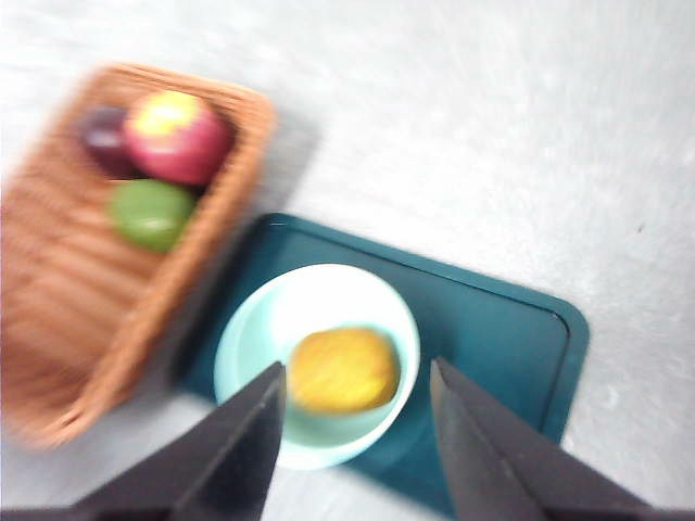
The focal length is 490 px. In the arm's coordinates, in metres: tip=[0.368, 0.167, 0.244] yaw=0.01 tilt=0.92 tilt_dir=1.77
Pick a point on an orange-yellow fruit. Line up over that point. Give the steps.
Orange-yellow fruit: at (342, 370)
Going straight down, the gripper lands at: (437, 476)
Gap right in the image ~ -0.048 m
Gap up in the image ~ 0.054 m
Image right, in the arm's axes = (cos(yaw), sin(yaw)) = (cos(0.01), sin(0.01)) = (1.000, 0.010)
Image up, in the arm's axes = (-sin(yaw), cos(yaw)) = (-0.010, 1.000)
Move = gap right * image right + gap up * image up = -0.048 * (1.000, 0.010) + 0.054 * (-0.010, 1.000) = (-0.049, 0.054) m
Target = tip + move = (0.368, 0.167) + (-0.049, 0.054) = (0.319, 0.221) m
Distance to move = sqrt((-0.049)**2 + 0.054**2) = 0.073 m
Lined up before the move (within 0.02 m)? 0.073 >= 0.02, so no
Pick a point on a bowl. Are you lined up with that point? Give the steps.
Bowl: at (262, 347)
Going straight down, the gripper lands at: (437, 476)
Gap right in the image ~ -0.107 m
Gap up in the image ~ 0.076 m
Image right, in the arm's axes = (cos(yaw), sin(yaw)) = (cos(0.01), sin(0.01)) = (1.000, 0.010)
Image up, in the arm's axes = (-sin(yaw), cos(yaw)) = (-0.010, 1.000)
Move = gap right * image right + gap up * image up = -0.107 * (1.000, 0.010) + 0.076 * (-0.010, 1.000) = (-0.108, 0.075) m
Target = tip + move = (0.368, 0.167) + (-0.108, 0.075) = (0.260, 0.242) m
Distance to move = sqrt((-0.108)**2 + 0.075**2) = 0.131 m
Lined up (within 0.02 m)? 0.131 >= 0.02, so no
